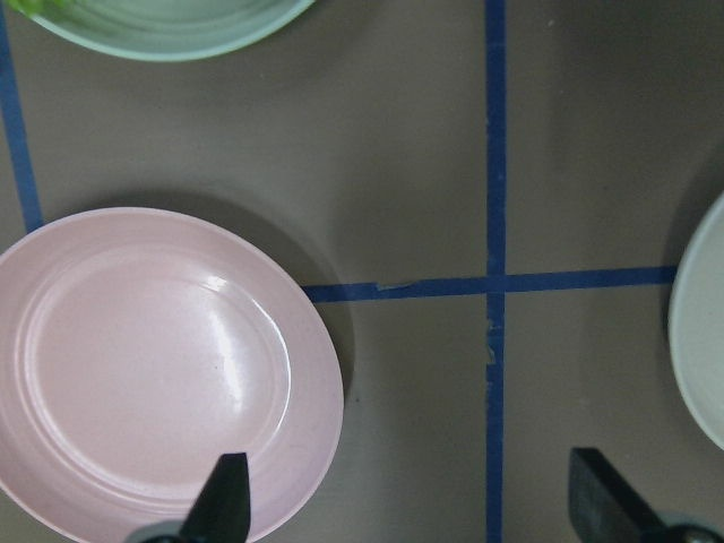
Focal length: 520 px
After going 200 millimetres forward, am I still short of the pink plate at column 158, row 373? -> No.
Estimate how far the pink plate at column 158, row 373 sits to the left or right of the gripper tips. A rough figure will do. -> Maybe 5 inches to the left.
